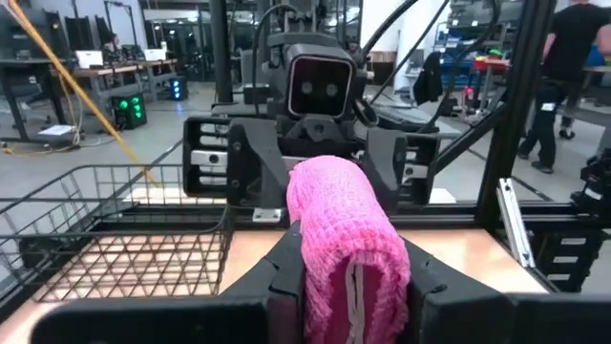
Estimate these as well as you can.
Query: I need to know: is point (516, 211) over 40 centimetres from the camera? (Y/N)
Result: Y
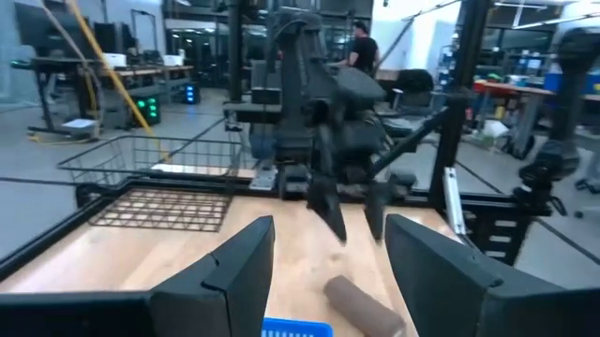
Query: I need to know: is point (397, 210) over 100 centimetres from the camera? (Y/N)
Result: N
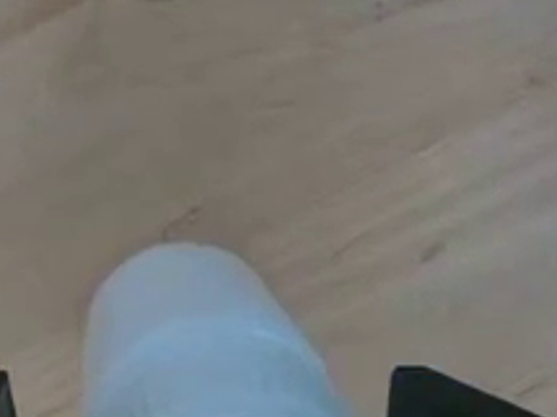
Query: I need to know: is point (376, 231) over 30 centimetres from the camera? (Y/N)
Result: N
